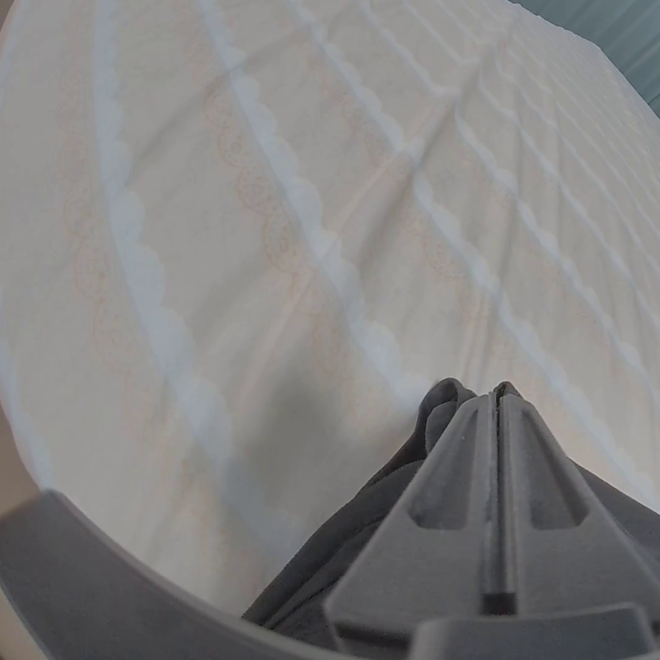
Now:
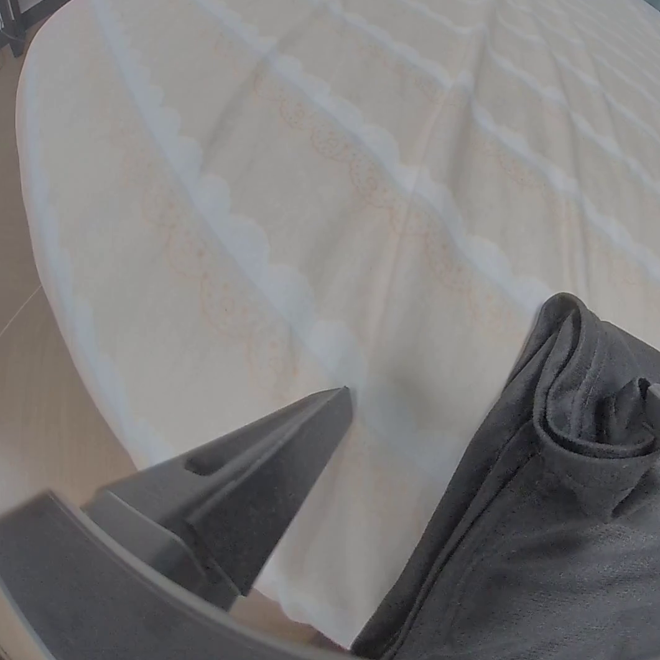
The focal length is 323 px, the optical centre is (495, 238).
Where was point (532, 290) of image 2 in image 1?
[416, 388]
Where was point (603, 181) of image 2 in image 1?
[529, 282]
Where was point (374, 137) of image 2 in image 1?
[301, 193]
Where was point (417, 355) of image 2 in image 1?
[280, 435]
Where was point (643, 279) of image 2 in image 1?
[542, 392]
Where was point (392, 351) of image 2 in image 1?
[256, 426]
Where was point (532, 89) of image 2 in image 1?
[485, 169]
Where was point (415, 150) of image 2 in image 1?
[337, 217]
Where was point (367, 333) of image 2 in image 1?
[237, 402]
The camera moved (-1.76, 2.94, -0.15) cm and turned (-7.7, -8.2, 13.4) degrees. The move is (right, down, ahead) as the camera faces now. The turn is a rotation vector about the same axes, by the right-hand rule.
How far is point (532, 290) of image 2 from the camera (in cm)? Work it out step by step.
Match in image 1: (416, 388)
Lens distortion: too large to triangulate
Estimated depth ≈ 14.7 cm
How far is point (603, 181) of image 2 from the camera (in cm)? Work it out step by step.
Match in image 1: (529, 282)
Lens distortion: small
With the camera's turn undone = (529, 282) rotated by (7.7, 8.2, -13.4) degrees = (580, 225)
Parallax in y = 225 - 181 = 44 px
Pixels from centre = 225 - 238 = -13 px
Depth = (focal length * move down - pixels from centre * move ahead) / parallax = (323 * 2.94 - (-13) * (-0.15)) / 44 = (949.62 - 1.95) / 44 = 947.67 / 44 = 21.5 cm
